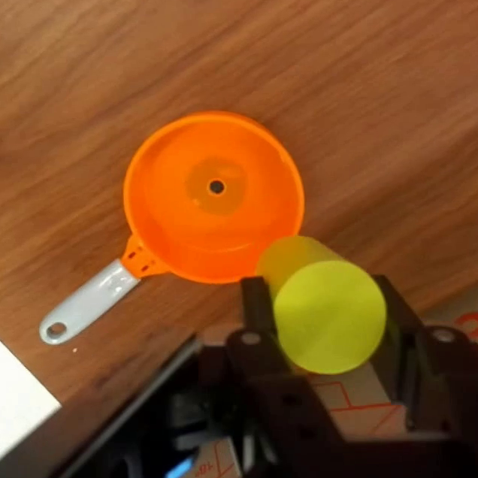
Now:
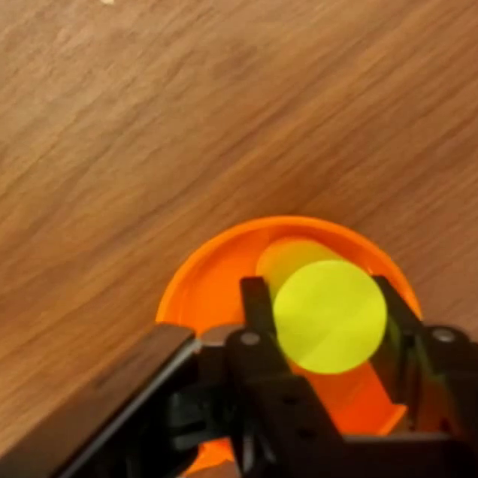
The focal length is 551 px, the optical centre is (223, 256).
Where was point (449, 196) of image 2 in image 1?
[340, 101]
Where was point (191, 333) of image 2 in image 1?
on the gripper
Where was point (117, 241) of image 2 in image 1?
[104, 116]
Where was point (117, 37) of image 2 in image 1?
out of view
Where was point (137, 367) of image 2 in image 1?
on the gripper
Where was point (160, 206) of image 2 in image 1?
[136, 92]
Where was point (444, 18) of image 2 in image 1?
out of view
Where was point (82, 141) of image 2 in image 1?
[80, 38]
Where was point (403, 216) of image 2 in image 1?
[308, 114]
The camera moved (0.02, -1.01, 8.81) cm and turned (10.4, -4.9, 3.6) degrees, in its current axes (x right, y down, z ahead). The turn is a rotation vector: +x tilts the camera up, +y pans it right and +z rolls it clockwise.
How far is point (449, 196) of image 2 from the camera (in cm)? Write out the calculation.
Match in image 1: (340, 101)
Lens distortion: small
Without the rotation = (340, 101) rotated by (-10.4, 4.9, -3.6) degrees = (379, 194)
Disparity in x = 379 - 449 = -70 px
Pixels from centre = 379 - 223 = 156 px
Depth = (focal length * move right - pixels from centre * move ahead) / disparity = (551 * 0.02 - 156 * 8.81) / (-70) = (11.02 - 1374.36) / (-70) = -1363.34 / (-70) = 19.5 cm
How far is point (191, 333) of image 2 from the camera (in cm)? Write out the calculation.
Match in image 1: it moves with the camera, so can't triangulate
Depth ≈ 12.6 cm
